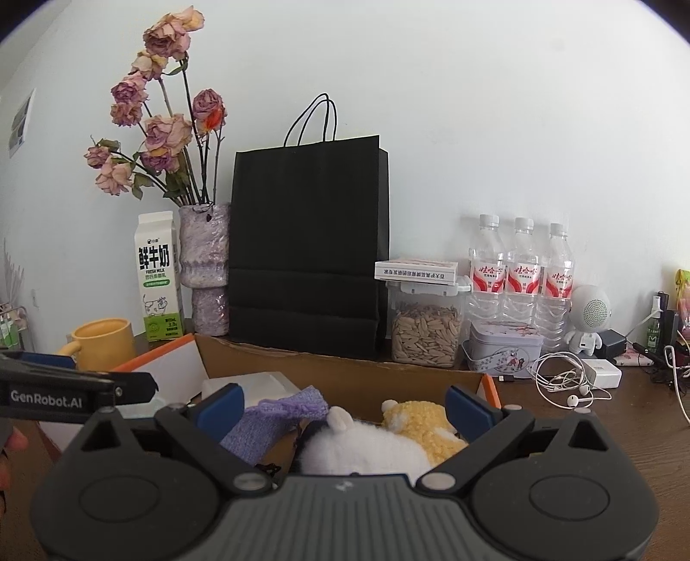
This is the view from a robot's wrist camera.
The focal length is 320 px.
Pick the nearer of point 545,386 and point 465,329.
point 545,386
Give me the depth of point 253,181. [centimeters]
~47.2 centimeters
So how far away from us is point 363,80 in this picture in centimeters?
~48.0 centimeters
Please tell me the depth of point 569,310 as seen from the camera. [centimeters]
~44.7 centimeters
